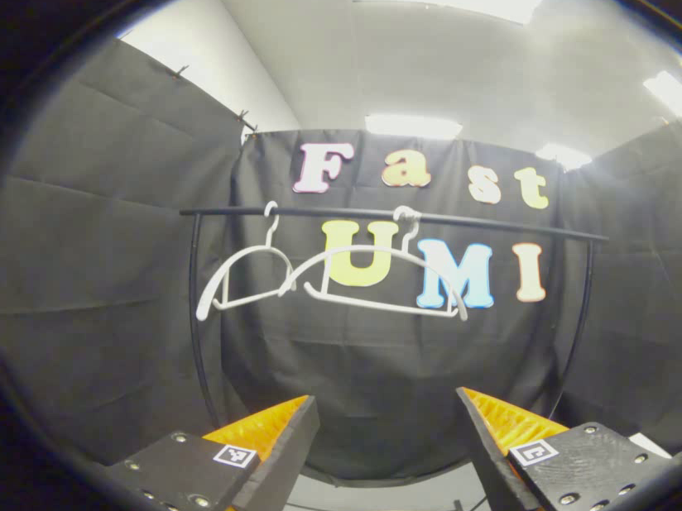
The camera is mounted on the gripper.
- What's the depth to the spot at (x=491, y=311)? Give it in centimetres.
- 100.0 cm
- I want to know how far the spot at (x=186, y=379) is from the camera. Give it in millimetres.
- 888 mm
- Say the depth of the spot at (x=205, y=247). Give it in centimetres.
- 112.3 cm
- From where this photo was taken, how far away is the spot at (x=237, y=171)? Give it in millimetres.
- 1314 mm
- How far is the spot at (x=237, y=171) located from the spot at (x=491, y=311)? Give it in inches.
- 59.5 in
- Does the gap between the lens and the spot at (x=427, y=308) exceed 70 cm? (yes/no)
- yes
